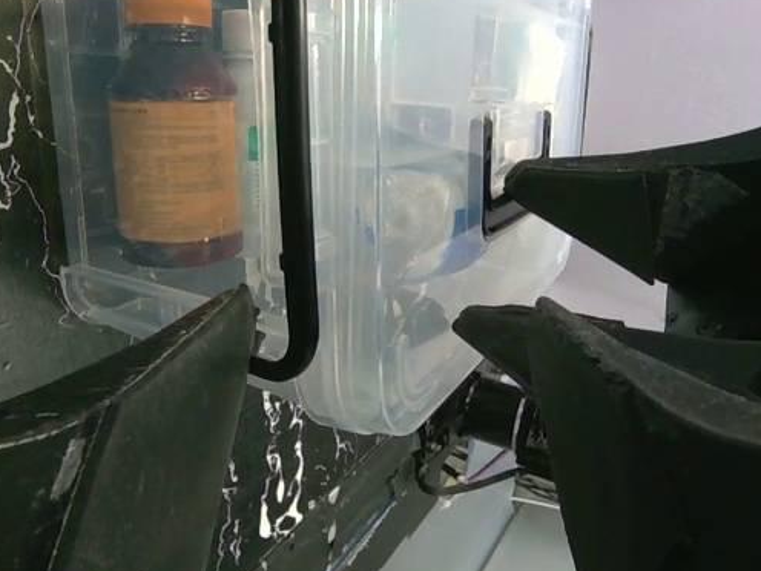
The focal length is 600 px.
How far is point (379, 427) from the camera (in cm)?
15.8
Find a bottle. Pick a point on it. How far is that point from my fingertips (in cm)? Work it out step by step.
Where the fingertips would meet: at (388, 305), depth: about 14.9 cm
Bottle: at (172, 92), depth: about 19.8 cm
Ahead = object depth - fingertip depth = 19.8 - 14.9 = 4.9 cm
Right of the fingertips: about -7.2 cm
Down from the fingertips: about -6.4 cm
Total distance = sqrt(ahead^2 + right^2 + down^2) = sqrt(4.9^2 + (-7.2)^2 + (-6.4)^2) = 10.8 cm
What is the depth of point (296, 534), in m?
0.38
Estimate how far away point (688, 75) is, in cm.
69.8
